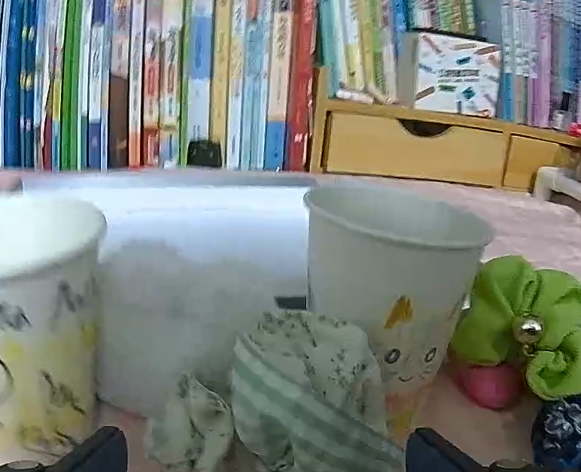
Give me the direct distance from the point at (310, 316) to the point at (431, 213). Answer in centimetres. Answer: It's about 8.1 cm.
What is the distance between the point at (283, 249) and the point at (238, 442), measured point to point? Answer in centimetres. Answer: Looks like 23.4 cm.
Is the point at (482, 77) at less than 40 cm from the camera? Answer: No.
Distance from the point at (174, 83) to the point at (409, 354)? Answer in centimetres. Answer: Somewhere around 50.2 cm.
As seen in the photo, which lies farther from the camera: the point at (431, 213) or the point at (409, 354)? Answer: I'd go with the point at (431, 213).
Is the point at (174, 83) nearer to the camera than the point at (238, 442), or the other way round? Answer: It's the point at (238, 442).
